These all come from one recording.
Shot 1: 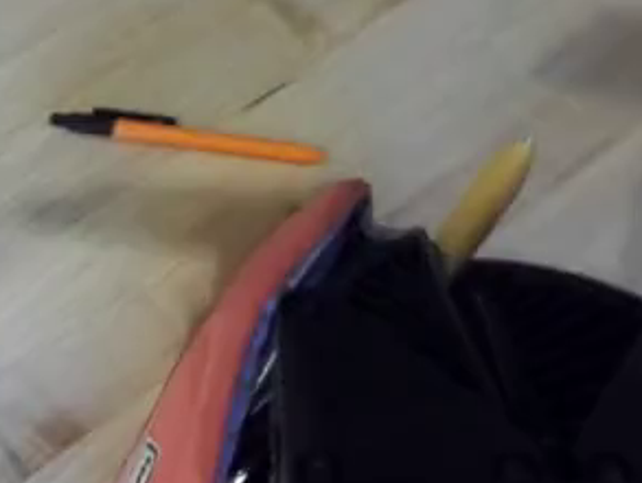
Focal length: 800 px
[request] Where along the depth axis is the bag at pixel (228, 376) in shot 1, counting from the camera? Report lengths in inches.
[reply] 12.3 inches
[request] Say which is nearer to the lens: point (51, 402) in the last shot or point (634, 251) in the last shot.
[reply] point (51, 402) in the last shot
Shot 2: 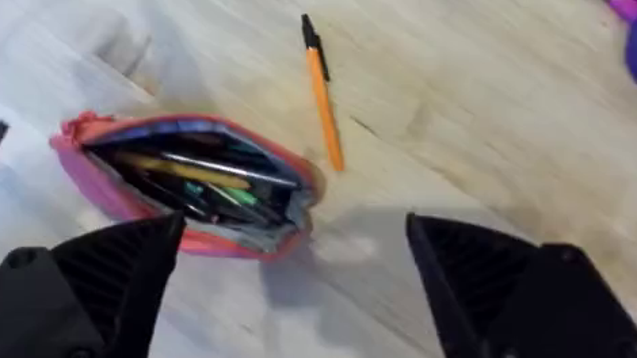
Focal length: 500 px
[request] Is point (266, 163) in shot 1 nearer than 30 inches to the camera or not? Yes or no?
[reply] yes
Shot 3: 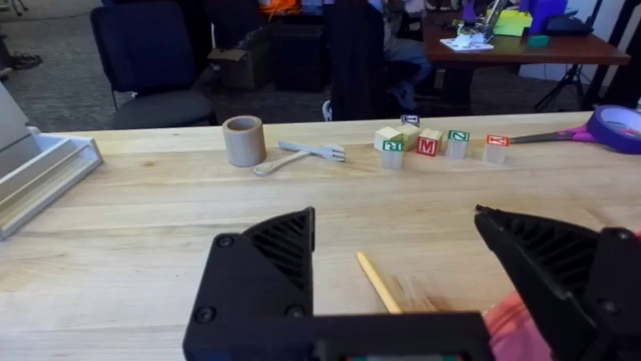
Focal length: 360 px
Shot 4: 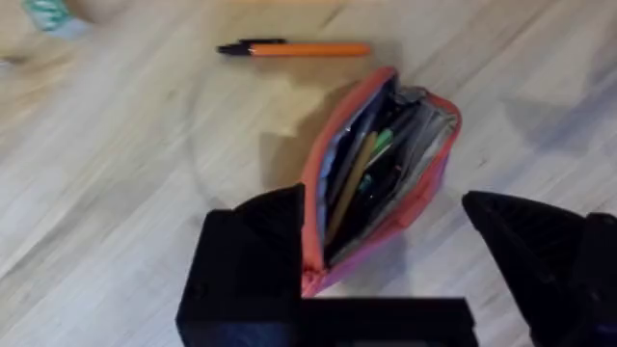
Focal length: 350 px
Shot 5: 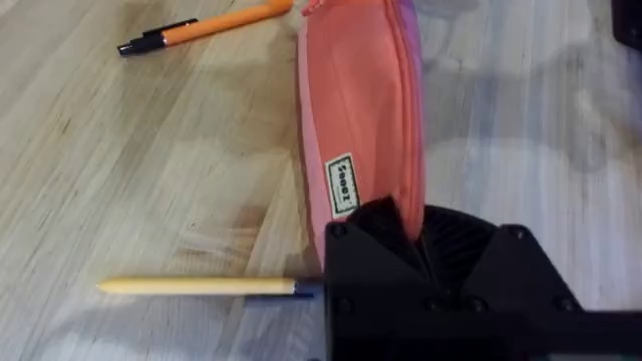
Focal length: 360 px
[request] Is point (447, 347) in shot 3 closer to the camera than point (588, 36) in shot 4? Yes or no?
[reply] yes
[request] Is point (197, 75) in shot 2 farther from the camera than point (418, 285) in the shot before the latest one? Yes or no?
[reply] yes
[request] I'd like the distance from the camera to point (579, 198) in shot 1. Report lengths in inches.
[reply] 18.3 inches
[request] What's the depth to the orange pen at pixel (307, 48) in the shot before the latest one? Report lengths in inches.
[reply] 11.9 inches
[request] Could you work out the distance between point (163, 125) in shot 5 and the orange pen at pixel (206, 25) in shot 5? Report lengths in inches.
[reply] 3.6 inches
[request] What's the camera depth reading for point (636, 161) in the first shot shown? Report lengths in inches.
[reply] 18.7 inches
